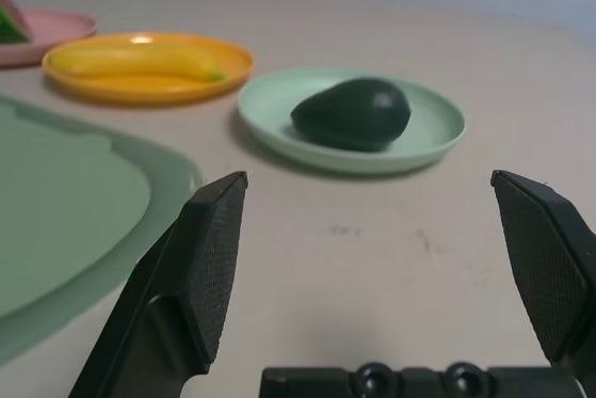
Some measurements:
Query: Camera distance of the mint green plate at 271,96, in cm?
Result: I'd estimate 36 centimetres.
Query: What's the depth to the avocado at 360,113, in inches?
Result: I'd say 11 inches.
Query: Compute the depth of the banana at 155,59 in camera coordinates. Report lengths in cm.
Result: Its depth is about 40 centimetres.
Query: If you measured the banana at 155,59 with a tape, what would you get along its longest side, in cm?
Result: Best guess, 14 centimetres.
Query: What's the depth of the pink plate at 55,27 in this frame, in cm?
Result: The camera is 50 centimetres from the pink plate at 55,27.
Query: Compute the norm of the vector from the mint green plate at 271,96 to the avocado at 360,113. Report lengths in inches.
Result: Around 4 inches, point to point.
